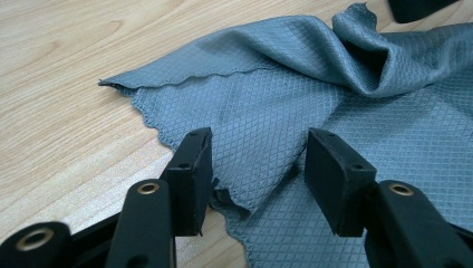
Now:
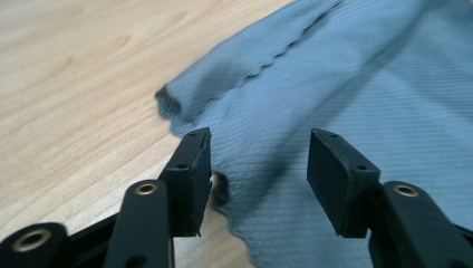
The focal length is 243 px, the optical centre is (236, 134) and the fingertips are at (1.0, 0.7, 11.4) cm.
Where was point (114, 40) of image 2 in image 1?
[106, 24]
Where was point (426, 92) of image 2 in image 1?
[445, 96]
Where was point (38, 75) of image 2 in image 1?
[19, 58]
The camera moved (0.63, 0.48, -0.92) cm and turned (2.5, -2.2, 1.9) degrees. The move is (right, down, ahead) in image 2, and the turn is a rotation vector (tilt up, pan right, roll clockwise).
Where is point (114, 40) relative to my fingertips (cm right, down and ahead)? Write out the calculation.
In image 1: (106, 24)
Lens distortion: small
With the camera's turn undone = (106, 24) rotated by (-2.5, 2.2, -1.9) degrees = (117, 43)
Disparity in x = 117 - 114 = 3 px, too small to triangulate
Depth by eye ≈ 18.3 cm
Right of the camera = (x - centre x) × depth / focal length = (114 - 236) × 18.3 / 243 = -9.2 cm
Down from the camera = (y - centre y) × depth / focal length = (40 - 134) × 18.3 / 243 = -7.1 cm
From the fingertips = (right, down, depth) - fingertips = (-9.2, -7.1, 18.3) - (1.0, 0.7, 11.4) = (-10.2, -7.8, 6.9) cm
Between the fingers? no
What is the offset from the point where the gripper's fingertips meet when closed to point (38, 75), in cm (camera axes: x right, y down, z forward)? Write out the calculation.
In image 1: (19, 58)
Lens distortion: small
With the camera's turn undone = (19, 58) rotated by (-2.5, 2.2, -1.9) degrees = (35, 78)
Disparity in x = 35 - 38 = -3 px, too small to triangulate
Depth by eye ≈ 16.5 cm
Right of the camera ≈ -13.6 cm
Down from the camera ≈ -4.1 cm
From the fingertips = (right, down, depth) - fingertips = (-13.6, -4.1, 16.5) - (1.0, 0.7, 11.4) = (-14.6, -4.8, 5.1) cm
Between the fingers? no
